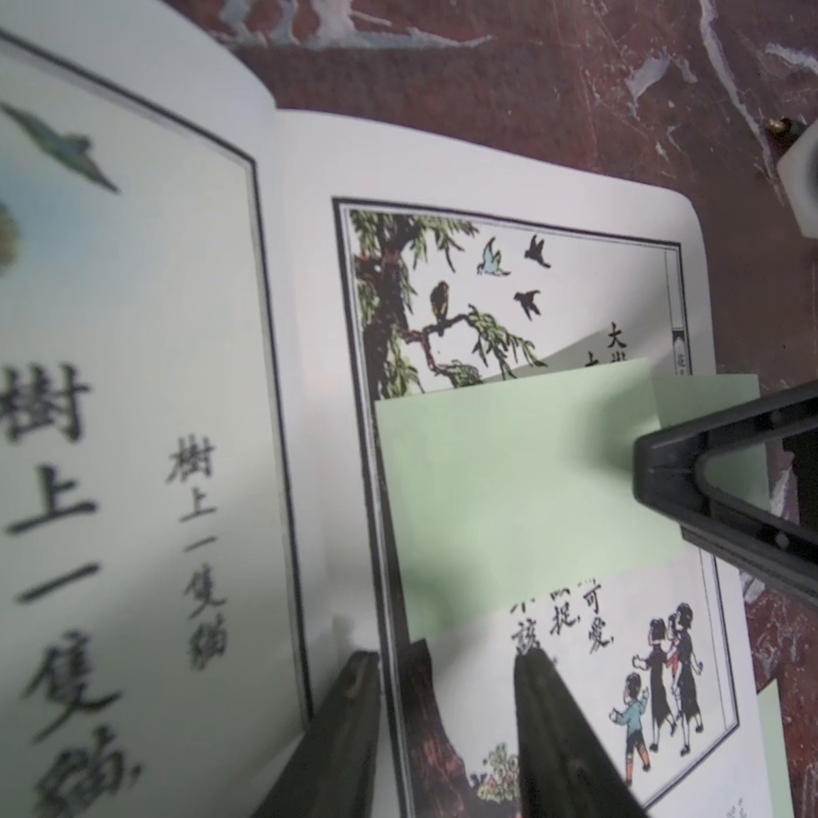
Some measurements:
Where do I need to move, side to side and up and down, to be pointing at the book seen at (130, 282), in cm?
Left: 5.5 centimetres / up: 7.0 centimetres.
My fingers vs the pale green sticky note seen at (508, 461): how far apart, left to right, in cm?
Right: 1.7 centimetres.
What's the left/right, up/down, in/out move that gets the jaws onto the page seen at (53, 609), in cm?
Left: 6.3 centimetres / up: 2.7 centimetres / back: 1.0 centimetres.
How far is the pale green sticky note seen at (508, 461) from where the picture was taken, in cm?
12.2 centimetres.
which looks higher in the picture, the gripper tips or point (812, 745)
The gripper tips.
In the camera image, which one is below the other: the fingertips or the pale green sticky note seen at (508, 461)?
The fingertips.
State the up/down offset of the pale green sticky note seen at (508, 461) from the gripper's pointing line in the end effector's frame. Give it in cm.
Up: 2.0 centimetres.
